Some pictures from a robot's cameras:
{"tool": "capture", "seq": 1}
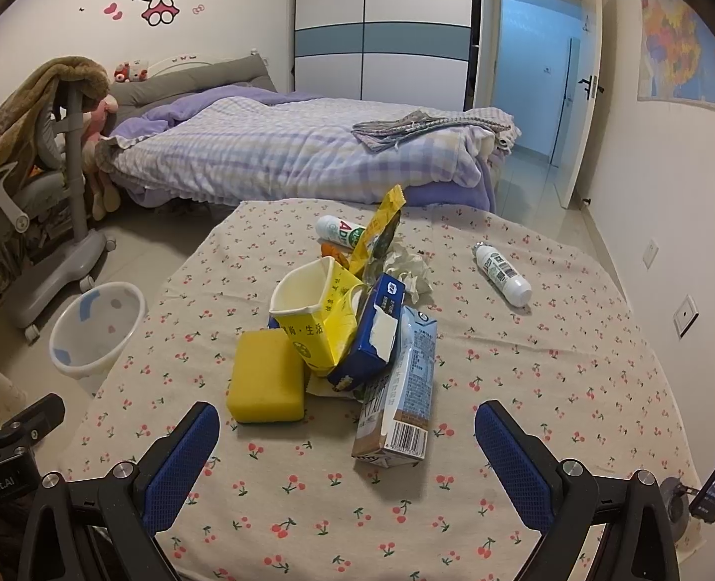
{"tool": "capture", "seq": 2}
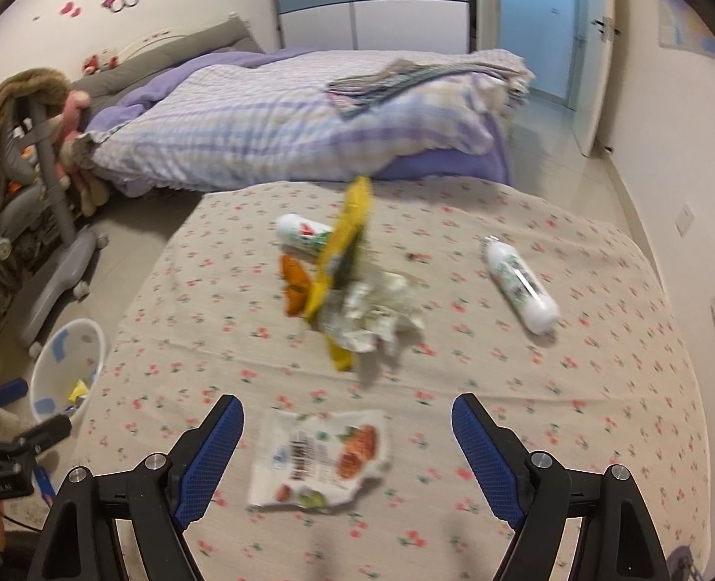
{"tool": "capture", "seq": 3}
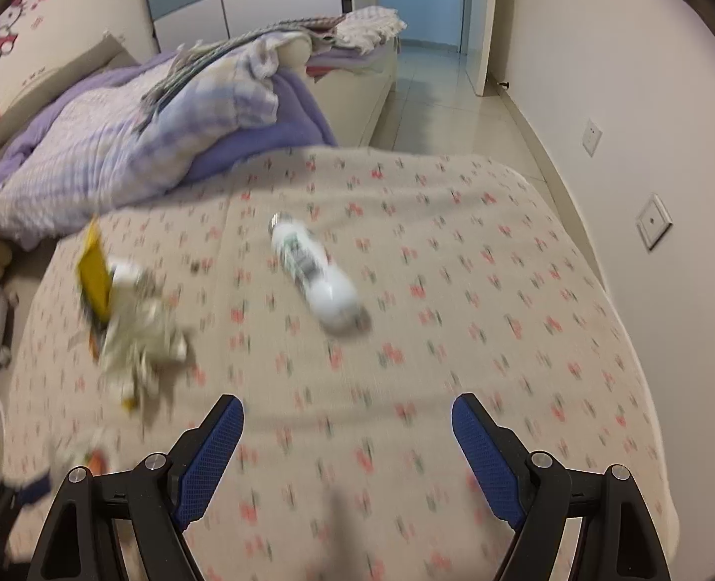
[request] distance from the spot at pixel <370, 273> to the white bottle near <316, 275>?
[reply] 6.0 cm
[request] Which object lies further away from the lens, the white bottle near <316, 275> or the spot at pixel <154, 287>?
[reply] the spot at pixel <154, 287>
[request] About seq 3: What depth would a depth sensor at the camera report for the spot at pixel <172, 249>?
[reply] 29.4 cm
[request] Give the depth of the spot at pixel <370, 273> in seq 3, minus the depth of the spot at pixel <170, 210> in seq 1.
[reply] -100.6 cm
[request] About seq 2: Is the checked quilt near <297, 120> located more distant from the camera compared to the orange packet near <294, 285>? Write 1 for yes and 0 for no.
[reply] 1
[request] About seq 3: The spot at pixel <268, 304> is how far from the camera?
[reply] 25.0 cm
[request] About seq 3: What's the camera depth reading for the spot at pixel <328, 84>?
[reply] 45.2 cm
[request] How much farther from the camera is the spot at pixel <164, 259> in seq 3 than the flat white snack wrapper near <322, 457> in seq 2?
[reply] 9.4 cm
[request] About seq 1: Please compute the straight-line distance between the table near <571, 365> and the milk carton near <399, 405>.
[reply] 25.2 cm
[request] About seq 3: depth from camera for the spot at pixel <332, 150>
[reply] 33.9 cm
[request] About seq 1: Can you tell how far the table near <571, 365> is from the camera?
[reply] 29.6 cm
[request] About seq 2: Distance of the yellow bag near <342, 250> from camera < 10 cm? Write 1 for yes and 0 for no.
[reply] 0
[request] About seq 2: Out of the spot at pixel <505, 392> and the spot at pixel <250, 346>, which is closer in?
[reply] the spot at pixel <505, 392>
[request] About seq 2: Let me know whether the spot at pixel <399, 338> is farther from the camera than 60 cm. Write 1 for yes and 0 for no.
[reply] 0
